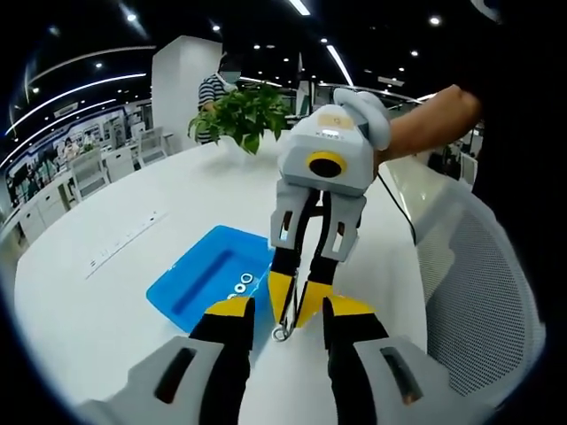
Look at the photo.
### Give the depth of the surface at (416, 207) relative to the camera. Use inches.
Roughly 84.2 in.

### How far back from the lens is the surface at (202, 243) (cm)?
The camera is 25.7 cm from the surface at (202, 243).

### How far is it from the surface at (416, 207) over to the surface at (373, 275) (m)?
That's roughly 2.494 m.

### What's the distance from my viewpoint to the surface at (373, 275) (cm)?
27.2 cm from the camera.

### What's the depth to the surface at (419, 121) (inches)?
I'd estimate 7.2 in.

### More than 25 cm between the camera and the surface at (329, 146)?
No.

